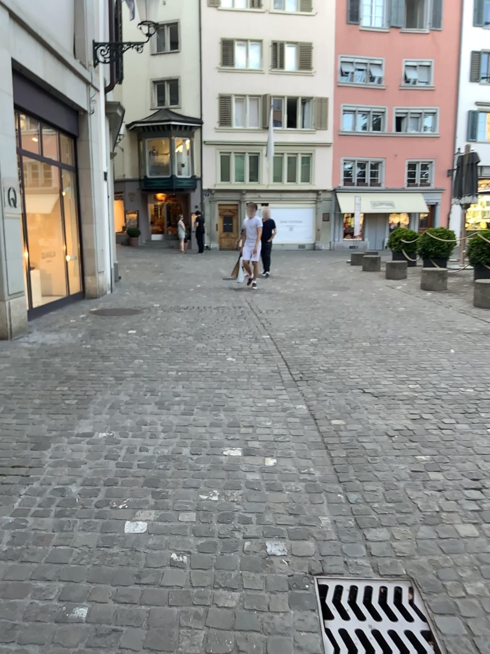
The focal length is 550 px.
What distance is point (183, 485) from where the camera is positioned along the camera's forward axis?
9.09 feet

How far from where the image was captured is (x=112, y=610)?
1.88 meters

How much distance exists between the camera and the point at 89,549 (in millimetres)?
2209

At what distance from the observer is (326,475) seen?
115 inches

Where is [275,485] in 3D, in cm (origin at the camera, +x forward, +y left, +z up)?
(281, -16, -85)

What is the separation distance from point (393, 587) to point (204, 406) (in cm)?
211

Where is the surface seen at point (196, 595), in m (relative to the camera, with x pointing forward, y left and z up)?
(1.98, 0.17, -0.99)

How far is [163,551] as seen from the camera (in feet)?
7.27

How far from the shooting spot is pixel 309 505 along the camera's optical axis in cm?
262

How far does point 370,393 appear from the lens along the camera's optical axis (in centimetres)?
426

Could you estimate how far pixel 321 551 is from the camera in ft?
7.45

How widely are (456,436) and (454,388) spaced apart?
40.6 inches

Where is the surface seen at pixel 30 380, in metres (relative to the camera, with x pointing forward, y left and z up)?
(4.42, 1.72, -0.49)

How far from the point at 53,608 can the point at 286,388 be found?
2.74m

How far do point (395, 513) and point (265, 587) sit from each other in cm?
81

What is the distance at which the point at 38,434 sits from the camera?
11.1 ft

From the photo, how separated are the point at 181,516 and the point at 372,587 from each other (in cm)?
88
